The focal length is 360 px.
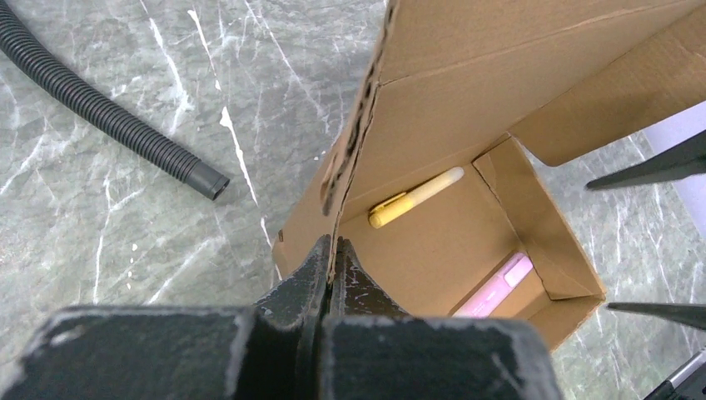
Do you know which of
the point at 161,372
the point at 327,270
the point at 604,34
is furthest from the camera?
the point at 604,34

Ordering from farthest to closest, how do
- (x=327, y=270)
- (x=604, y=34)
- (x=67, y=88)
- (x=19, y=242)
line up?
1. (x=67, y=88)
2. (x=19, y=242)
3. (x=604, y=34)
4. (x=327, y=270)

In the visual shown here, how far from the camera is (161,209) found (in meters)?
0.295

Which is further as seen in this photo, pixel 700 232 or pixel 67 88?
pixel 700 232

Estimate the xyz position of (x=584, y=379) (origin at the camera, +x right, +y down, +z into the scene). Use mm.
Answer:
(249, 190, 381)

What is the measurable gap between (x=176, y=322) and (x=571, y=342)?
0.462 meters

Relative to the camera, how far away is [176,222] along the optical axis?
0.971 feet

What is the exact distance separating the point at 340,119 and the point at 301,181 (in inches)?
3.26

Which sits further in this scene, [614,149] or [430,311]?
[614,149]

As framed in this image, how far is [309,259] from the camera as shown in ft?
0.380

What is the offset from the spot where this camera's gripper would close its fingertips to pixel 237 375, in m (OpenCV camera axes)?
(-0.004, -0.002, -0.117)

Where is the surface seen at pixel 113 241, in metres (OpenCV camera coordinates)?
(-0.185, 0.030, 0.276)

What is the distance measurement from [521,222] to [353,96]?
0.232 m

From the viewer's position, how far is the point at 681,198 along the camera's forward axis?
537 mm

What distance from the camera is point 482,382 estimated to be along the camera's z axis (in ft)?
0.099

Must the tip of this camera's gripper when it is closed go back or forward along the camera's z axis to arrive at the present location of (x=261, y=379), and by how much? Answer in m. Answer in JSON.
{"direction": "back", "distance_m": 0.109}

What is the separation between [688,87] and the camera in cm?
24.2

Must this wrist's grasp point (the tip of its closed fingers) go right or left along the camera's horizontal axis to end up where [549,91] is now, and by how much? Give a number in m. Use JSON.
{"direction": "right", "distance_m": 0.153}

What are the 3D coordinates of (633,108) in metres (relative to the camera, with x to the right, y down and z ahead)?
(0.216, -0.072, 0.272)

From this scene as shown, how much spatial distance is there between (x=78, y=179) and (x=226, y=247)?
4.96 inches

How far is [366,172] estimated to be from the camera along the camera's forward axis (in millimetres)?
224

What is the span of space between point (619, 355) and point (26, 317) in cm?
56.4

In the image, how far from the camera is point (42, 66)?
0.908 feet

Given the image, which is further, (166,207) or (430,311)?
(430,311)

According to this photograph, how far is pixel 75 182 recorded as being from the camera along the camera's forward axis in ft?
0.917

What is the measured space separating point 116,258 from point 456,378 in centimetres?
31.0

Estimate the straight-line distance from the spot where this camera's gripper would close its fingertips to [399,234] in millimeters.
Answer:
214
